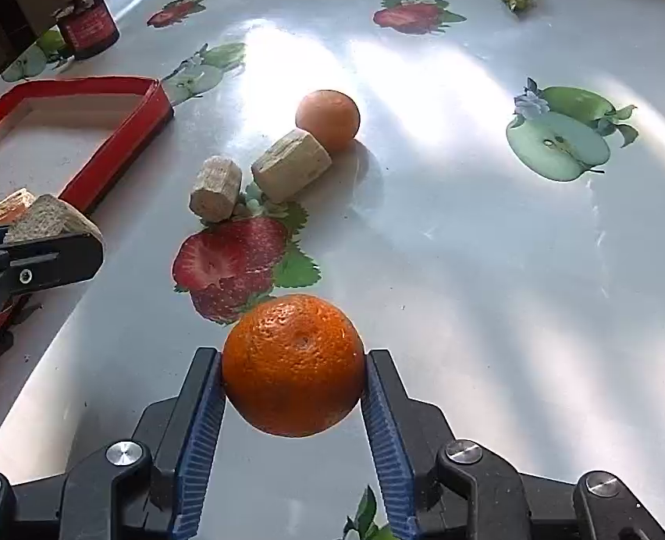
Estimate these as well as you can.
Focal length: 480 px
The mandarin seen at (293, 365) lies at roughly 11 cm from the camera.
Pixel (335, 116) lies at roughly 24 cm from the camera.
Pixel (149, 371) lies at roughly 20 cm from the camera.
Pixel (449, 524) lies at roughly 7 cm from the camera.
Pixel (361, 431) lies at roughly 17 cm from the camera.
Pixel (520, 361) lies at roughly 17 cm from the camera.
